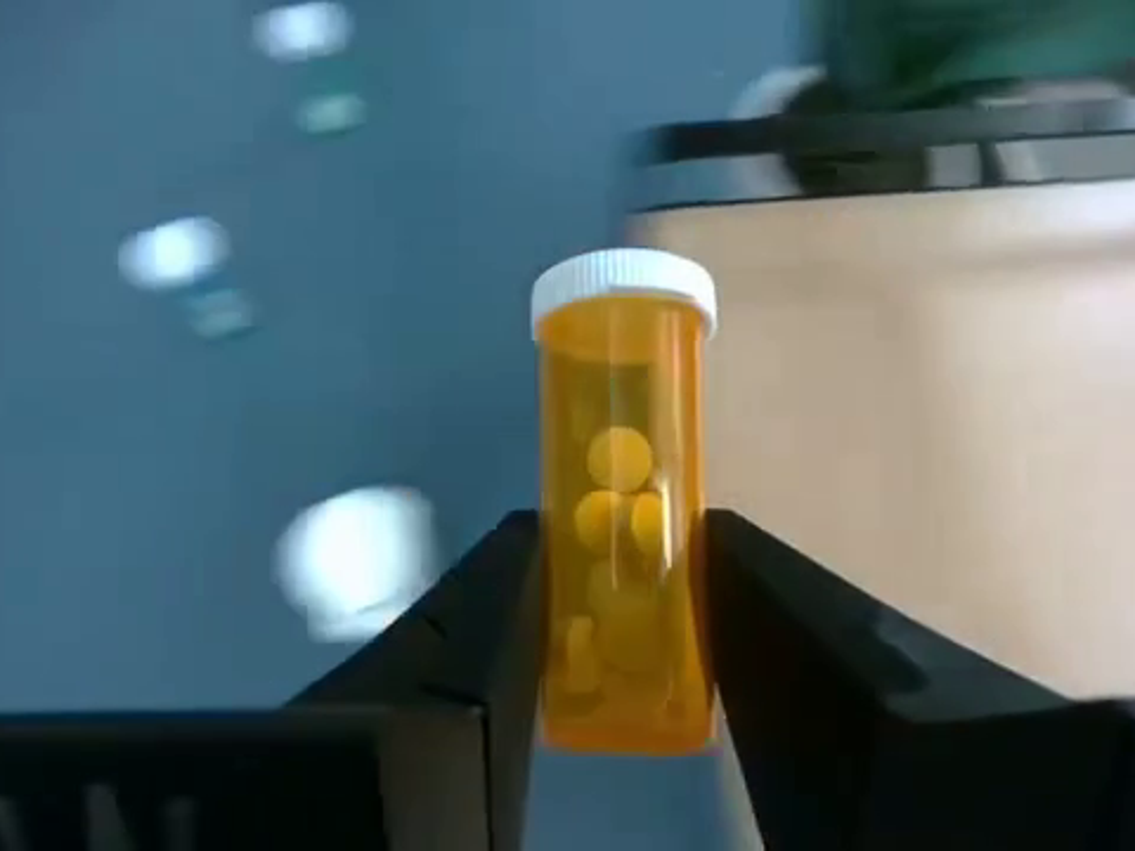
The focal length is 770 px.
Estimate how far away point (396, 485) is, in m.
0.340
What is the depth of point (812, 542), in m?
0.192
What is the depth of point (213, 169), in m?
0.391
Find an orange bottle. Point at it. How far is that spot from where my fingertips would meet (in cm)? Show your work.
Where the fingertips would meet: at (642, 551), depth ≈ 10.9 cm
Orange bottle: at (625, 556), depth ≈ 9.5 cm
Ahead = object depth - fingertip depth = 9.5 - 10.9 = -1.4 cm
Right of the fingertips ≈ -0.3 cm
Down from the fingertips ≈ -0.2 cm
Distance = sqrt(ahead^2 + right^2 + down^2) = sqrt((-1.4)^2 + (-0.3)^2 + (-0.2)^2) = 1.4 cm
